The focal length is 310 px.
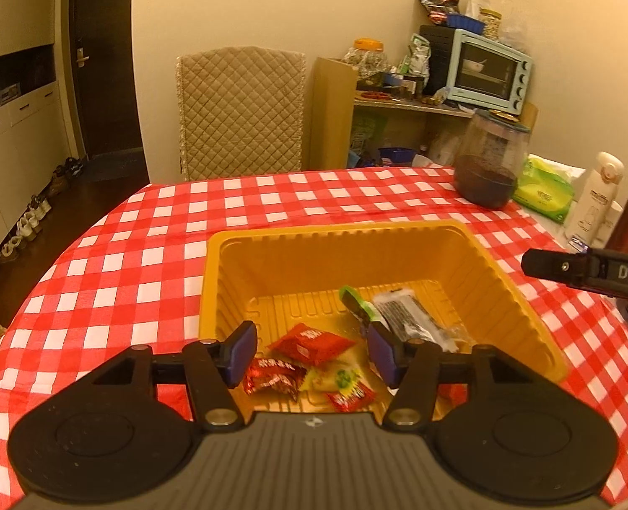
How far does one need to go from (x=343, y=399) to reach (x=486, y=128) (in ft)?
1.537

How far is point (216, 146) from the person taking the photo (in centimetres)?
98.9

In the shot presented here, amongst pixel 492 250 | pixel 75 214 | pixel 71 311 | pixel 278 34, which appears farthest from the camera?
pixel 75 214

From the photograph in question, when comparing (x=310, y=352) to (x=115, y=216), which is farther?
(x=115, y=216)

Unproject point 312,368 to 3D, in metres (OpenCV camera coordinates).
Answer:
(-0.001, 0.093, 0.243)

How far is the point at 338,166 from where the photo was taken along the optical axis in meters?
1.055

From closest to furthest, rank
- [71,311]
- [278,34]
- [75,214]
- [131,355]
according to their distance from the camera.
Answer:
[131,355], [71,311], [278,34], [75,214]

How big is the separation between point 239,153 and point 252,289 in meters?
0.842

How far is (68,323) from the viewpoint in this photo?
253mm

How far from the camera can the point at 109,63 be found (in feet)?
6.303

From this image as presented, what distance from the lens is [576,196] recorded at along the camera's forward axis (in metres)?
0.460

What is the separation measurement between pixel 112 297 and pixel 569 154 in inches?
57.77

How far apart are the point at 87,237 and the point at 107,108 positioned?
2743 mm

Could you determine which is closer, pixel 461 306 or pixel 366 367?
pixel 366 367

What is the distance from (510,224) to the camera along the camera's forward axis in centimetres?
46.1

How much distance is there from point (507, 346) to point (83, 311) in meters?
0.432

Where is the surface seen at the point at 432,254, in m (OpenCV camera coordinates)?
(0.132, 0.000, 0.333)

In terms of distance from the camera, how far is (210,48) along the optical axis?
959mm

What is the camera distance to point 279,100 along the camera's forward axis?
38.11 inches

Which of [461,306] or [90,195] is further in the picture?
[90,195]

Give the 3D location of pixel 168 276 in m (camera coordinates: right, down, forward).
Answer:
(-0.163, 0.024, 0.323)

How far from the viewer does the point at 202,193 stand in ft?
1.529

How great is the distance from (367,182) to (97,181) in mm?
2466
